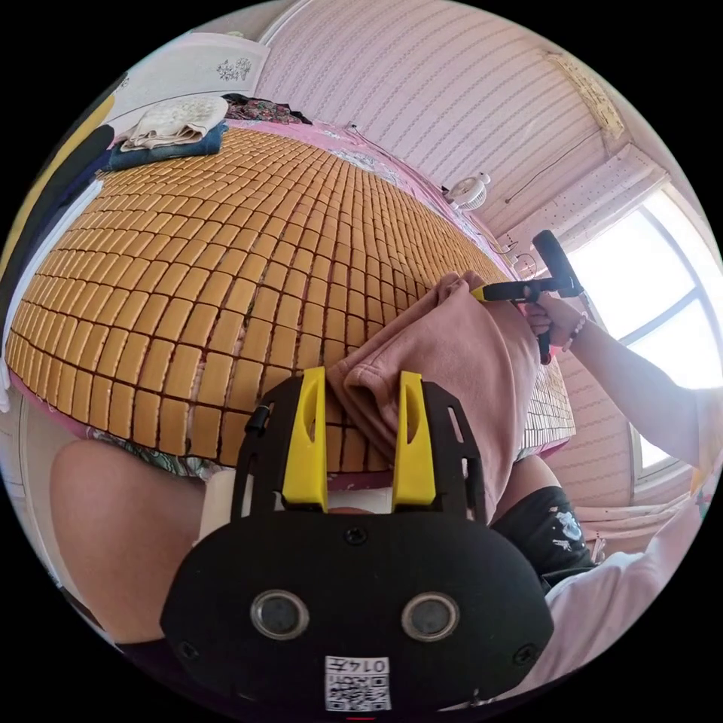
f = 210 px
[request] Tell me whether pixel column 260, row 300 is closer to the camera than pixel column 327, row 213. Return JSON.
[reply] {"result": true}
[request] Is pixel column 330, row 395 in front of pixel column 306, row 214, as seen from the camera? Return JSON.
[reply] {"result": true}
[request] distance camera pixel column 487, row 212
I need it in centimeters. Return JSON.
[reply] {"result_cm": 151.3}
